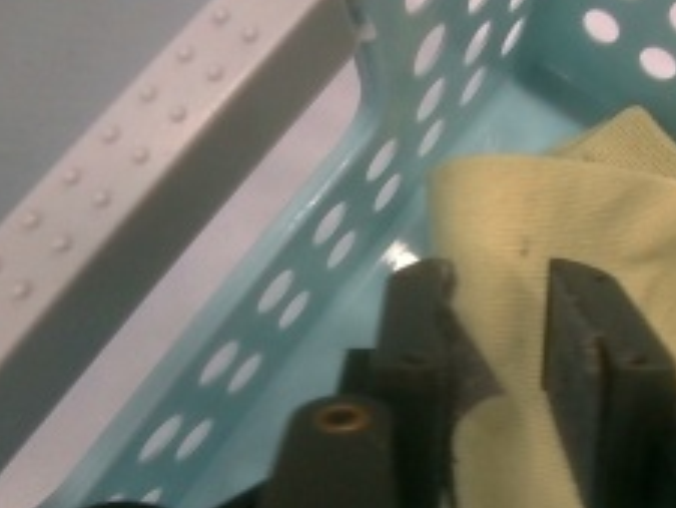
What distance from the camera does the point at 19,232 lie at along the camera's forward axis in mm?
72

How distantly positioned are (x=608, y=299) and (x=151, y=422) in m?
0.070

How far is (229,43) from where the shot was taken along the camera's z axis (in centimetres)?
7.5

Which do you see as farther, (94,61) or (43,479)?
(94,61)

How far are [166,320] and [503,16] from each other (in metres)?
0.098

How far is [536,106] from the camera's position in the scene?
15.5cm

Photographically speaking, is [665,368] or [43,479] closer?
[665,368]

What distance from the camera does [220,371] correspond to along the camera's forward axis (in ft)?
0.376

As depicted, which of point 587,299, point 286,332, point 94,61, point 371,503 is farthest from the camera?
point 94,61

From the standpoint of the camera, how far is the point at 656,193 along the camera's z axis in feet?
0.345

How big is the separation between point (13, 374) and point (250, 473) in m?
0.080

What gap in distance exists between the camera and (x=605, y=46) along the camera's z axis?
14.0 centimetres

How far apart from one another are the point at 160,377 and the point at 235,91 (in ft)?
0.155

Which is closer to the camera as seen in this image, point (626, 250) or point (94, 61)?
point (626, 250)

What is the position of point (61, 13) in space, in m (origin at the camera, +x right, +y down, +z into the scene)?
(-0.065, -0.058, 0.169)

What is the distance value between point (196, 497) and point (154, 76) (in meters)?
0.096

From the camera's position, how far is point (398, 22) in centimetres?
9.2

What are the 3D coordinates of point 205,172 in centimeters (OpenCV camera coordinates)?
(-1.4, -0.9, 7.7)

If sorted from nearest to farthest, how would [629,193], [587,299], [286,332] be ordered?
[587,299] → [629,193] → [286,332]

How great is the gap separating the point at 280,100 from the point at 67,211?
0.027 m

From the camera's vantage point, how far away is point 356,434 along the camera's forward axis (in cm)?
6.7

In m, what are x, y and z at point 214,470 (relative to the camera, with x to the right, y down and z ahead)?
(-0.025, 0.046, 0.141)

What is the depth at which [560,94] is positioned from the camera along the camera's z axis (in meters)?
0.155
